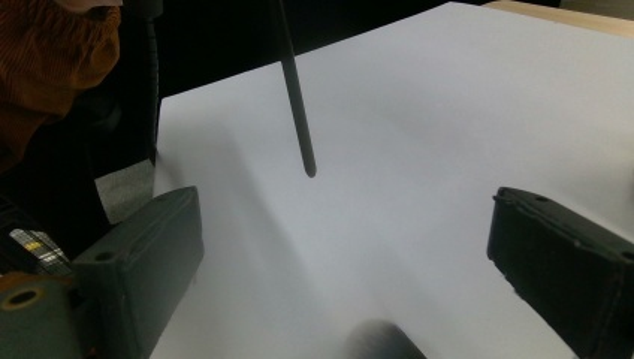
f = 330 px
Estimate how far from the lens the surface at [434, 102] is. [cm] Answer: Maybe 32.0 cm.
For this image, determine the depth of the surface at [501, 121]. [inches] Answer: Somewhere near 10.8 in.
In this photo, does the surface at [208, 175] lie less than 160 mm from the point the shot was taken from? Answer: No.
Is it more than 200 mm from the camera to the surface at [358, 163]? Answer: Yes.
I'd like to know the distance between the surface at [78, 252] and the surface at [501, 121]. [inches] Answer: Just about 21.1 in.
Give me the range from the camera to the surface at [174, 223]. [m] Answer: I'd estimate 0.073 m.
